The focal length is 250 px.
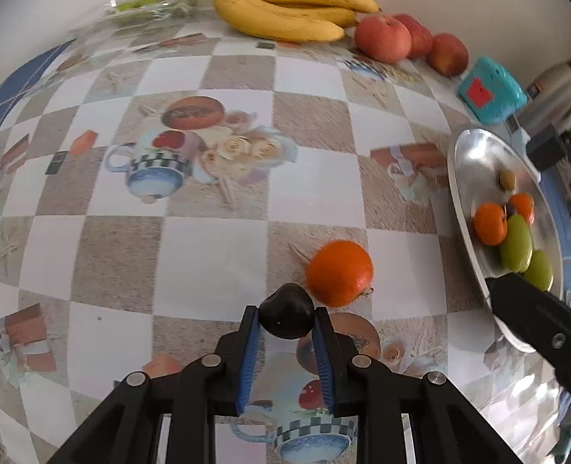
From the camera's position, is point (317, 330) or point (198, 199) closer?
point (317, 330)

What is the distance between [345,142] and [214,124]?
103mm

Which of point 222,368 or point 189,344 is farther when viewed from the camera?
point 189,344

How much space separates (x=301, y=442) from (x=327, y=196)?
0.522 feet

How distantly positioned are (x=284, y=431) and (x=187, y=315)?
0.289 feet

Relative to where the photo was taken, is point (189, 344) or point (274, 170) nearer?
point (189, 344)

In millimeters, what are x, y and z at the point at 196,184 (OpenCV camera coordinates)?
(-59, -32, 159)

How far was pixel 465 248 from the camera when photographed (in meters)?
0.137

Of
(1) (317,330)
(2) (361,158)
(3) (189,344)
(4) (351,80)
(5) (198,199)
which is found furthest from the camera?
(4) (351,80)

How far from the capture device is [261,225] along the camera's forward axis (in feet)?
0.508

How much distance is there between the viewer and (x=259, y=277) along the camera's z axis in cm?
14.4

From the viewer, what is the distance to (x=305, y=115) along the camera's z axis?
0.628 feet

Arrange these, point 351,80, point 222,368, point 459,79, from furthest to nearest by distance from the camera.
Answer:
point 459,79
point 351,80
point 222,368

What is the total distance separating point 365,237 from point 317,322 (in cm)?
7.9

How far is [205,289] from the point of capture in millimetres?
136

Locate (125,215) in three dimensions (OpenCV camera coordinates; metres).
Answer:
(-0.107, -0.013, 0.144)

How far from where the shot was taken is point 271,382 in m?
0.122

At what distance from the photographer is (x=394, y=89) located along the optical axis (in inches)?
9.10

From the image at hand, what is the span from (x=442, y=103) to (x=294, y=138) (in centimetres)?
22.7

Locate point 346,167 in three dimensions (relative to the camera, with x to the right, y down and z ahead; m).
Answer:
(0.045, -0.048, 0.180)

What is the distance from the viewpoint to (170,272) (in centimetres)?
13.6

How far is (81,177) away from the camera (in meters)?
0.147

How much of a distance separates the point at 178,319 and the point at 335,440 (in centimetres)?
12.1
